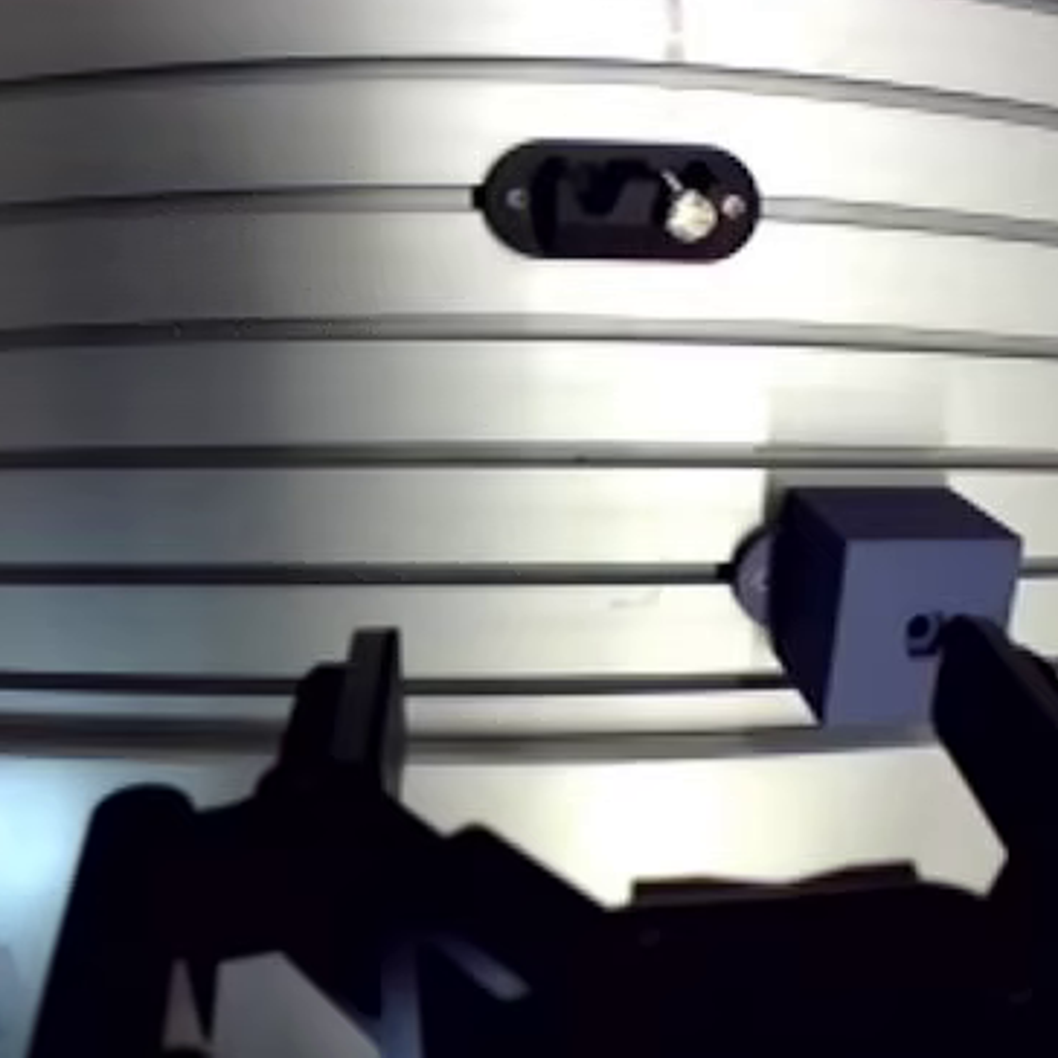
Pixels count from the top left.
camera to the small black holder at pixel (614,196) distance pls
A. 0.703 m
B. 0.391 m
B.
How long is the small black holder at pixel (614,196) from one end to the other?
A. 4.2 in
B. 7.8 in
A.
